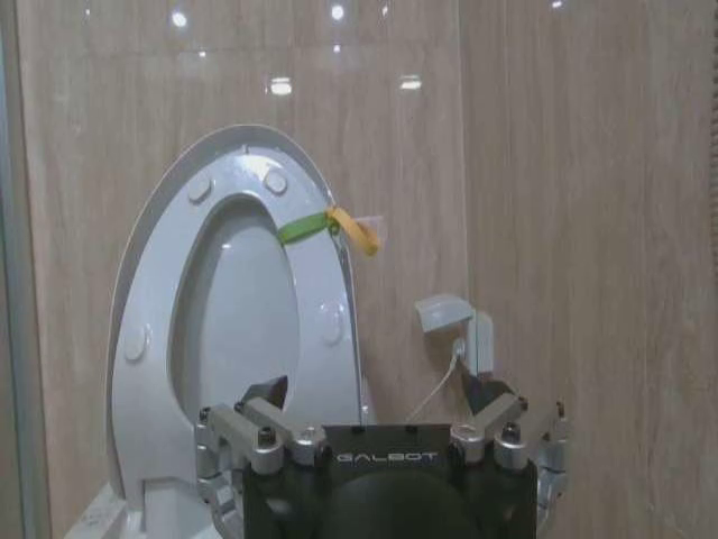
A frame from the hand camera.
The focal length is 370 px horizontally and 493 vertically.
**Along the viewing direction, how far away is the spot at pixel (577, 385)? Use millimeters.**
Approx. 485 mm

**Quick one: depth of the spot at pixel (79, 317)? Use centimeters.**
Approx. 87.5 cm

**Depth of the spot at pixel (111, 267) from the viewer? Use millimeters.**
Approx. 880 mm

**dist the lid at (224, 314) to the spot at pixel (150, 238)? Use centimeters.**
Approx. 15.5 cm

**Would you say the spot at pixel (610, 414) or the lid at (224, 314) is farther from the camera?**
The lid at (224, 314)

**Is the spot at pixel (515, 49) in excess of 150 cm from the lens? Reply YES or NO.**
NO

